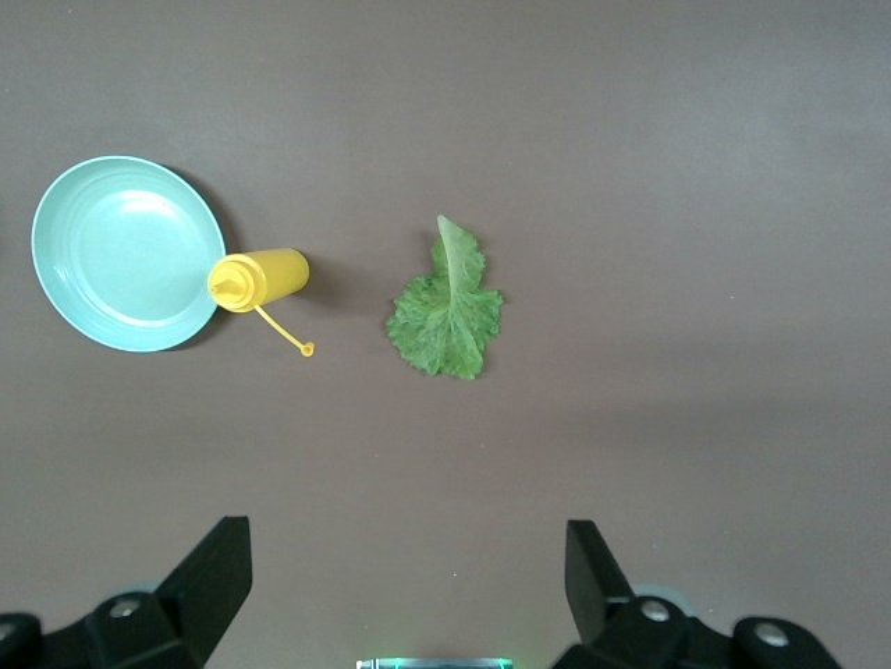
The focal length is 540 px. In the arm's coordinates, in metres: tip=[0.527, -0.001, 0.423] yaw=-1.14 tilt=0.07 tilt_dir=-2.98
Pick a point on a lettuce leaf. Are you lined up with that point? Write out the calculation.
Lettuce leaf: pixel (443, 324)
Where the gripper would land: (442, 321)
Offset right in the image ≈ 0.001 m
Offset up in the image ≈ -0.003 m
Image right, in the arm's axes = (cos(yaw), sin(yaw)) = (cos(-1.14), sin(-1.14)) = (0.418, -0.909)
Image up, in the arm's axes = (-sin(yaw), cos(yaw)) = (0.909, 0.418)
Move = offset right · image right + offset up · image up = 0.001 · (0.418, -0.909) + (-0.003) · (0.909, 0.418) = (-0.002, -0.002) m
New position = tip + move = (0.527, -0.001) + (-0.002, -0.002) = (0.525, -0.003) m
Length of the move = √((-0.002)² + (-0.002)²) = 0.003 m
Lined up (within 0.02 m)? 0.003 < 0.02, so yes
